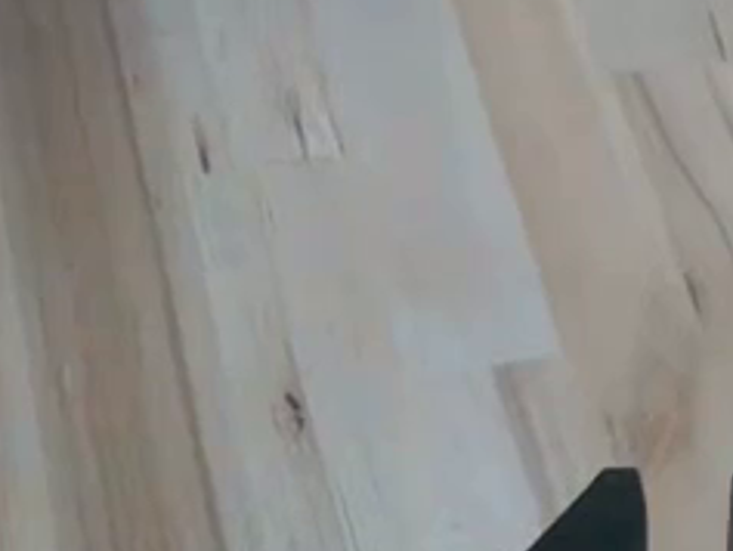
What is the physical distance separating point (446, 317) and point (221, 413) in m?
0.063

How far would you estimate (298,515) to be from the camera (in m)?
0.252

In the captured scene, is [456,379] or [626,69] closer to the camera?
[456,379]

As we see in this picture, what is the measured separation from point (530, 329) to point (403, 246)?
4.2 centimetres

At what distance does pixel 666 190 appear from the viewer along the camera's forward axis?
299mm

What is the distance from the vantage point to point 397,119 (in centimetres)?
30.1

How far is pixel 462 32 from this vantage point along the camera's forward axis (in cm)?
31.6

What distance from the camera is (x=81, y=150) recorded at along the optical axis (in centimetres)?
28.9

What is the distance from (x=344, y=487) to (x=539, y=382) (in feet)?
0.193

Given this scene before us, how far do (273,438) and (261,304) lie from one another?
3.6 centimetres

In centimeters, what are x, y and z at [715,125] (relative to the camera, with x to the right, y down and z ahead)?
(11.1, -4.9, 31.0)

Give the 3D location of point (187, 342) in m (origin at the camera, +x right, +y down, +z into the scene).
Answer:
(-0.043, 0.017, 0.269)

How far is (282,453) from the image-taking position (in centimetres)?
25.8

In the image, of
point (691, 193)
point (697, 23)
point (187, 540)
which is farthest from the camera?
point (697, 23)

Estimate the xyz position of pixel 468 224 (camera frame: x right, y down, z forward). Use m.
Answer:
(0.030, -0.014, 0.288)

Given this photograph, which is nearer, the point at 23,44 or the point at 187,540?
the point at 187,540

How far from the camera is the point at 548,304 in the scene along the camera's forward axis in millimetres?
280

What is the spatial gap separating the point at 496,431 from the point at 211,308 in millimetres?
80

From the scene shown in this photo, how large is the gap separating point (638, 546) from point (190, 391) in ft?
0.636

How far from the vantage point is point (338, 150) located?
29.5 cm

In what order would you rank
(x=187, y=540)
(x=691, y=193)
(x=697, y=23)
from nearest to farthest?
(x=187, y=540) < (x=691, y=193) < (x=697, y=23)

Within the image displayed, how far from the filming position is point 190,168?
28.9cm

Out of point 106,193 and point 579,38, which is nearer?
point 106,193
